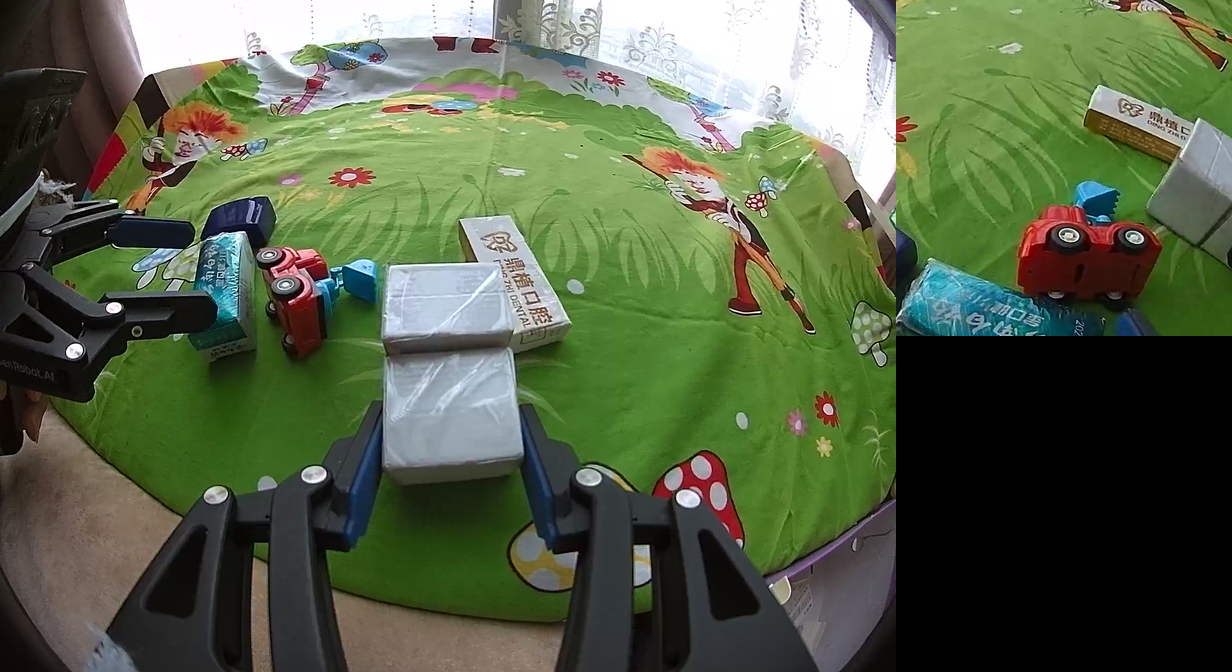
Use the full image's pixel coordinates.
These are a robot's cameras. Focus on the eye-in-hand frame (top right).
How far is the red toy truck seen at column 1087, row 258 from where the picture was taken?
Estimated at 0.140 m.
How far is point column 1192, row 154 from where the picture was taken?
Estimated at 0.174 m.
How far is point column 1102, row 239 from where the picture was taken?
Estimated at 0.141 m.
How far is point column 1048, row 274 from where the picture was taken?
Estimated at 0.143 m.
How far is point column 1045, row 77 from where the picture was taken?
Estimated at 0.262 m.
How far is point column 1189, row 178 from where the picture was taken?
Estimated at 0.172 m.
